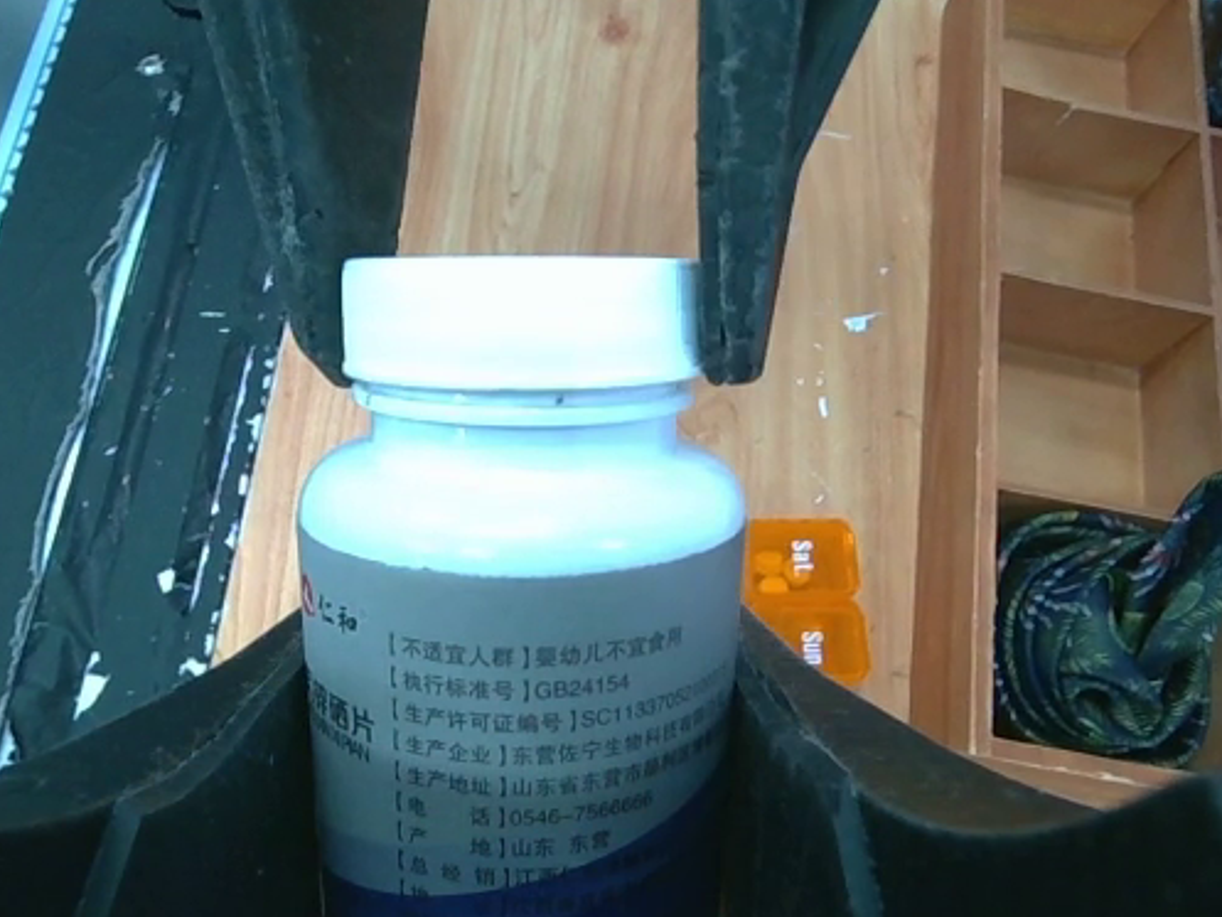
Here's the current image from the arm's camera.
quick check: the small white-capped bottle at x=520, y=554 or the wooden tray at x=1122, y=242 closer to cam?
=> small white-capped bottle
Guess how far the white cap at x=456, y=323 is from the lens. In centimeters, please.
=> 8.7
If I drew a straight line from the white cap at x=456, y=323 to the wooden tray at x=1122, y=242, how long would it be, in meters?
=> 0.413
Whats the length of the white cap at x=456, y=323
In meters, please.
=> 0.035
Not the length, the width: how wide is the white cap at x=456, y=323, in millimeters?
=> 12
